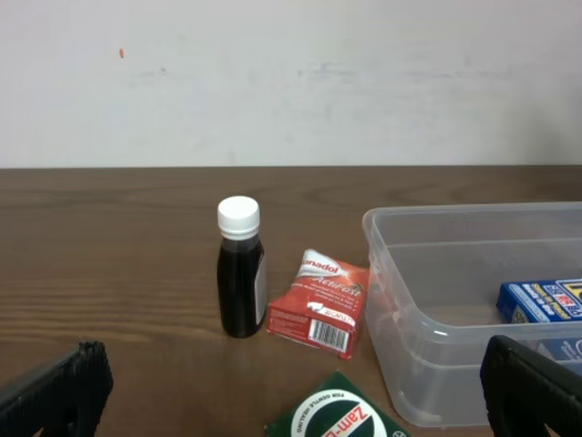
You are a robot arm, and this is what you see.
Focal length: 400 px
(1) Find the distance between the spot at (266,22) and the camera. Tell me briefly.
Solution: That's 51 centimetres.
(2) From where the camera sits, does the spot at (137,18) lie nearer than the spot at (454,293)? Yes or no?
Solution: No
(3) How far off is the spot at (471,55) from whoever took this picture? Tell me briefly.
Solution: It's about 54 centimetres away.
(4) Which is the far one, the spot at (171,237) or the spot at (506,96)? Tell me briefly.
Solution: I think the spot at (506,96).
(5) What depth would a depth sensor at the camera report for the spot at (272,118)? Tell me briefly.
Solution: Around 58 centimetres.
